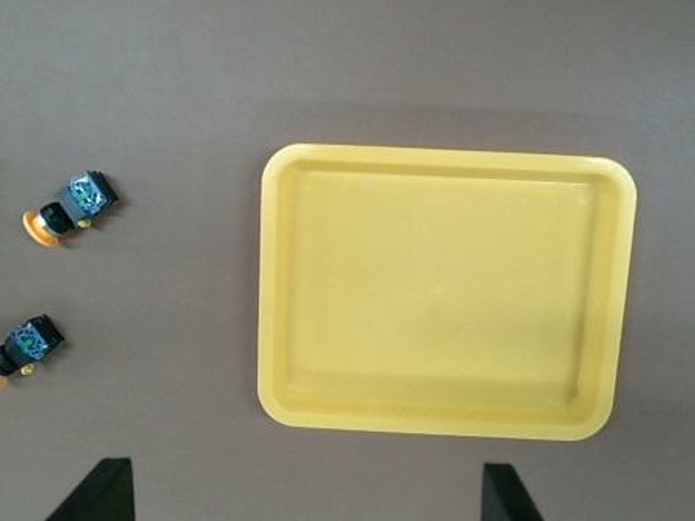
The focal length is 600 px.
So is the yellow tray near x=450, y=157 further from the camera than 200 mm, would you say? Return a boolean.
true
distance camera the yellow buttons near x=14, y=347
567 mm
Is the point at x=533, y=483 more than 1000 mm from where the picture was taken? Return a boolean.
false
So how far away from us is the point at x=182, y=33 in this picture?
546 mm
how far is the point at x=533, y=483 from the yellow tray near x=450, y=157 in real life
337 mm
